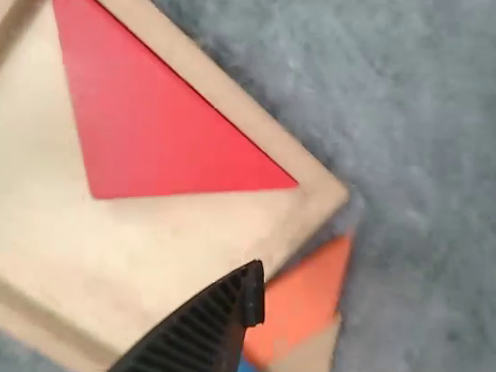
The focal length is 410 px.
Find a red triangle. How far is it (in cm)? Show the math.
Pixel: (153, 139)
Endpoints: (89, 183), (181, 79)
Apparent size = √((181 − 89)² + (183 − 79)²) = 139 px
Actual size ≈ 4.5 cm
Depth = focal length × actual size ÷ apparent size = 410 × 4.5 ÷ 139 = 13.3 cm
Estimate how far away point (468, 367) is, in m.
0.180
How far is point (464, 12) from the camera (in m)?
0.136
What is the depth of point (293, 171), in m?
0.137
